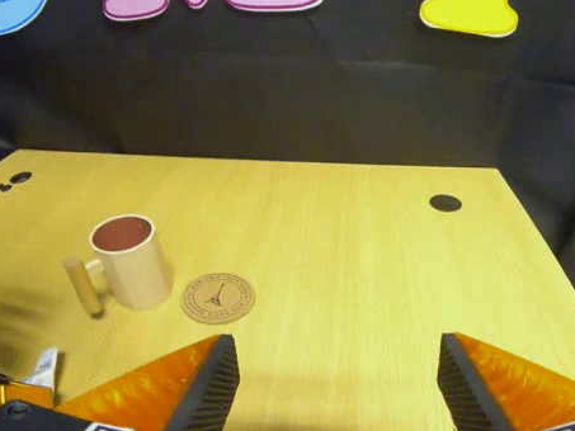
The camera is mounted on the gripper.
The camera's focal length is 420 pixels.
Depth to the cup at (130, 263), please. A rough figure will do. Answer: About 0.41 meters
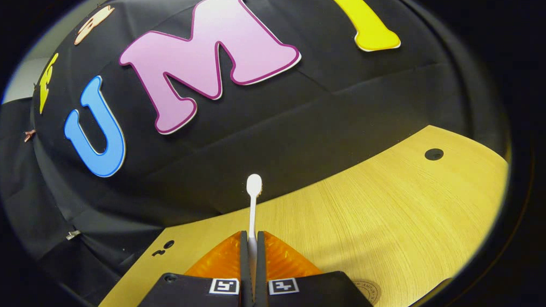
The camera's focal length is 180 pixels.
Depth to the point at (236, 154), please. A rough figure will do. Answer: About 0.39 meters
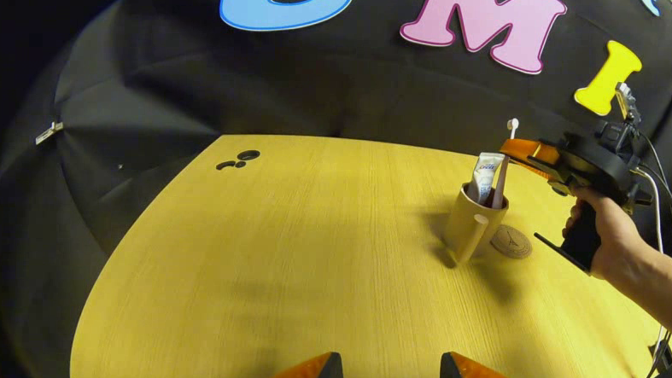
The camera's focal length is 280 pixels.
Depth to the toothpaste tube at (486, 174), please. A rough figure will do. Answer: About 0.35 meters
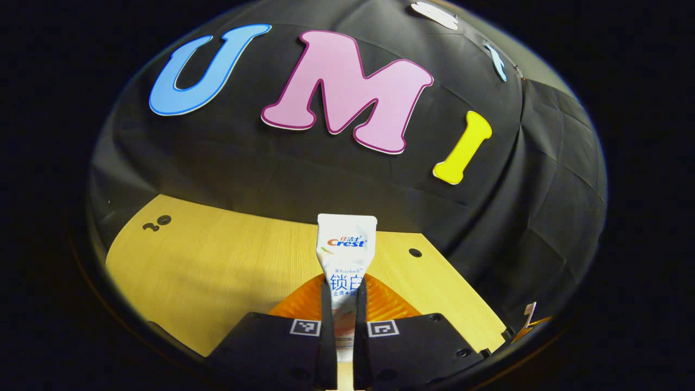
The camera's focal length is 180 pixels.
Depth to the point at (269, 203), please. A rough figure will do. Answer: About 0.48 meters
